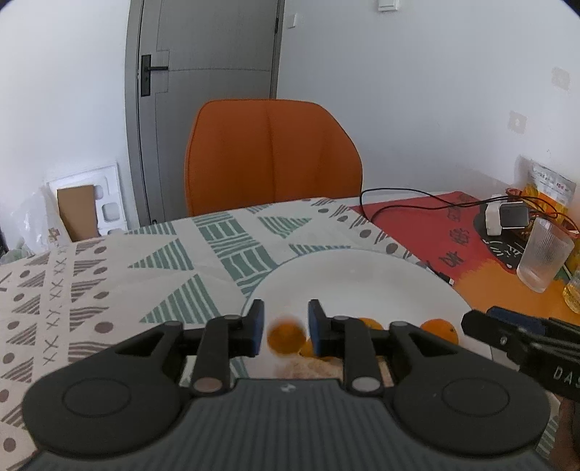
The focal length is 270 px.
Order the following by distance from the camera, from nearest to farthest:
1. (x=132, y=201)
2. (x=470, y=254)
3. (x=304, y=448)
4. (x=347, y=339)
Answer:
(x=304, y=448), (x=347, y=339), (x=470, y=254), (x=132, y=201)

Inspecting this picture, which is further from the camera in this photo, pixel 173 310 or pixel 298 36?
pixel 298 36

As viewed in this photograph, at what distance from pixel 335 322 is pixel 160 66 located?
150.4 centimetres

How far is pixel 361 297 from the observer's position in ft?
0.800

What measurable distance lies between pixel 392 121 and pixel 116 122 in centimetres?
130.4

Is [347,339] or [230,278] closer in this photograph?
[347,339]

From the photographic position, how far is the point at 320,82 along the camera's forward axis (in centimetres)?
110.0

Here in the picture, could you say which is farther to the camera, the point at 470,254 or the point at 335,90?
the point at 335,90

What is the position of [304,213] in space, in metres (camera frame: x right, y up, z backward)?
(0.024, 0.044, -0.406)

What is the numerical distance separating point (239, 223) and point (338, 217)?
0.143 meters

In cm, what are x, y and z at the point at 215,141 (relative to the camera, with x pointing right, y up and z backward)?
(-15.7, 22.0, -54.0)

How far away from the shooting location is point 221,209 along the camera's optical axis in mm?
563

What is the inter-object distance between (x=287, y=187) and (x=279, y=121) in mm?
176

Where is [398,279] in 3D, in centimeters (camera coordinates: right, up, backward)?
(10.8, -3.6, -24.9)

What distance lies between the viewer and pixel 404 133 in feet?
2.640

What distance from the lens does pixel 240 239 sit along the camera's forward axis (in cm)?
33.0

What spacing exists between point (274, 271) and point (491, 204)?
0.488m

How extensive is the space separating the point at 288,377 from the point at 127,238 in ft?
0.912

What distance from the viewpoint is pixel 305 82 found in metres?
1.194

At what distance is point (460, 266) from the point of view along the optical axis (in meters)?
0.332

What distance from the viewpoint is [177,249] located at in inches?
11.90

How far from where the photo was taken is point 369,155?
0.976 m

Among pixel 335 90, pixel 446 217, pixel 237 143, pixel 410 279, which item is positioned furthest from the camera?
pixel 335 90
